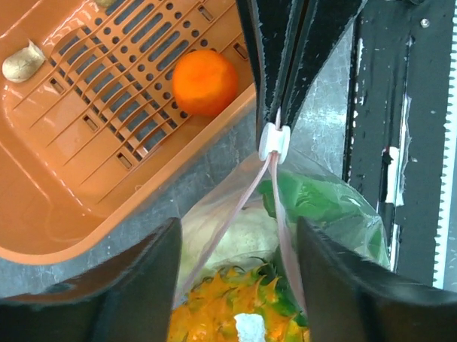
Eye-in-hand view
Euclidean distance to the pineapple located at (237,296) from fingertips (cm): 5.7
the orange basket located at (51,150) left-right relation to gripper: left
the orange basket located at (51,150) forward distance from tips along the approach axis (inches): 8.1
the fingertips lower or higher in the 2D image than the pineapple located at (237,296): higher
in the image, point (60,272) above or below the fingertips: below
